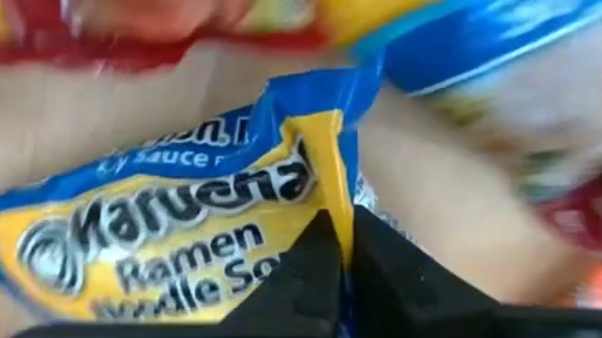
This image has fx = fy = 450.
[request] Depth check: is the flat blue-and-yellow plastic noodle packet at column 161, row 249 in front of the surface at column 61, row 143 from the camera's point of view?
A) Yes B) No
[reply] A) Yes
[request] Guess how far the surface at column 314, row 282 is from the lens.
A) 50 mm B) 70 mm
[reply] B) 70 mm
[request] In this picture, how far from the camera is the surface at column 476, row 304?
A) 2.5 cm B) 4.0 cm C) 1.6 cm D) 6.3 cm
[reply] D) 6.3 cm
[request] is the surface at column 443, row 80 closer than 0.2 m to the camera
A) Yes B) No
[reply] A) Yes
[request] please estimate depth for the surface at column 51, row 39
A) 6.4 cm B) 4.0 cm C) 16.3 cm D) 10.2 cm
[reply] D) 10.2 cm
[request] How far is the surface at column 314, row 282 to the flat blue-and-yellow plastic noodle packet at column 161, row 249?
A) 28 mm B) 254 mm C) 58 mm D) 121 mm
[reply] C) 58 mm
